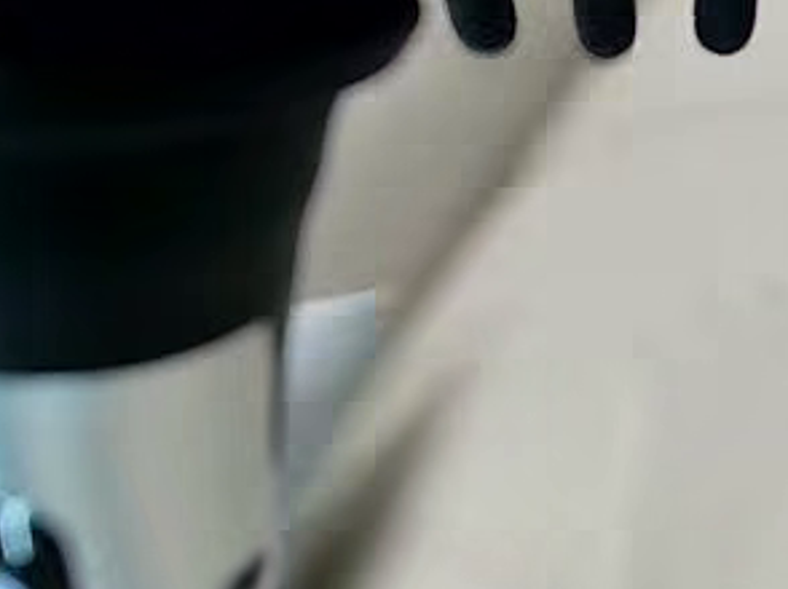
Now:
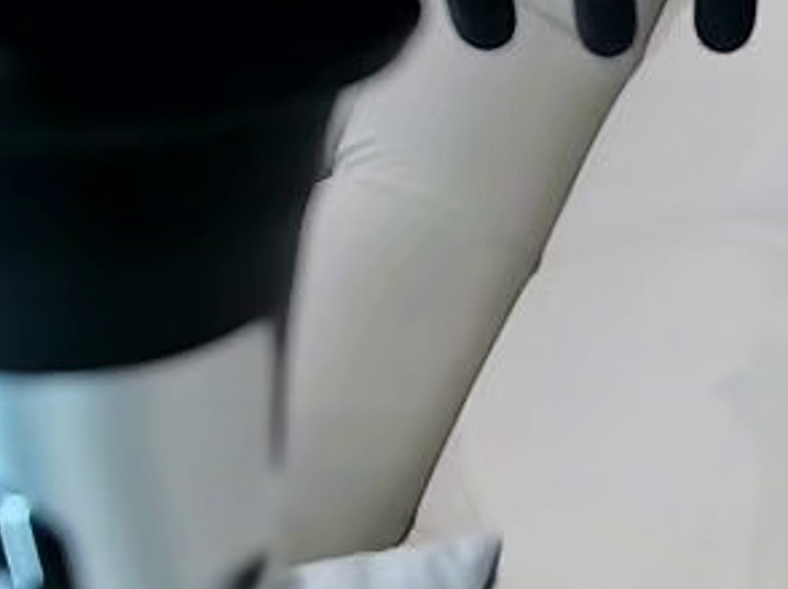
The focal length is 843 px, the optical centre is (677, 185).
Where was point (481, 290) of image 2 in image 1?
[393, 212]
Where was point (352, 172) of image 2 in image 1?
hidden
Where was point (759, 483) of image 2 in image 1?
[742, 420]
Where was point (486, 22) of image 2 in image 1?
on the gripper
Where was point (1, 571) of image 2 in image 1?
on the gripper
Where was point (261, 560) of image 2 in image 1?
on the gripper
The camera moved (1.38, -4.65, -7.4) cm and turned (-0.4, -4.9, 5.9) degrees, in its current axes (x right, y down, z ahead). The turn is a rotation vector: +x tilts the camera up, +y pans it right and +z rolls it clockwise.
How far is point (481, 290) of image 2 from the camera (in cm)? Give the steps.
In image 1: (393, 212)
Lens distortion: small
Corrected for the turn = (393, 212) rotated by (0.4, 4.9, -5.9) degrees = (475, 230)
Shift in y = 230 - 290 = -60 px
Pixels from centre = 230 - 185 = 45 px
Depth = (focal length * move down - pixels from centre * move ahead) / shift = (843 * (-4.65) - 45 * (-7.4)) / (-60) = (-3919.95 - (-333)) / (-60) = -3586.95 / (-60) = 59.8 cm
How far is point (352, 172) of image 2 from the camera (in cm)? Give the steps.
In image 1: hidden, so can't triangulate
Estimated depth ≈ 58.5 cm
